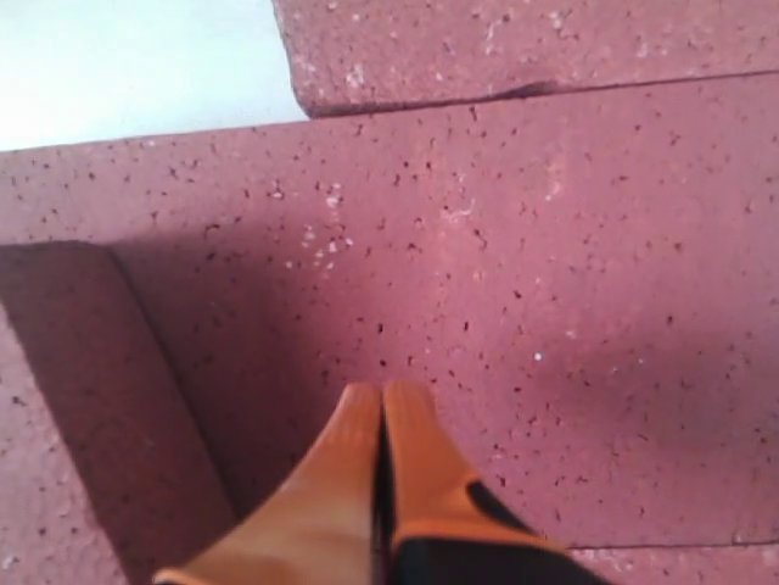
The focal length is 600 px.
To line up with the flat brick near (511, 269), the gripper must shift right.
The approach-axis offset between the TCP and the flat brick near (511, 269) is 1.8 inches.
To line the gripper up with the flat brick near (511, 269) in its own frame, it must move 0.6 inches up.
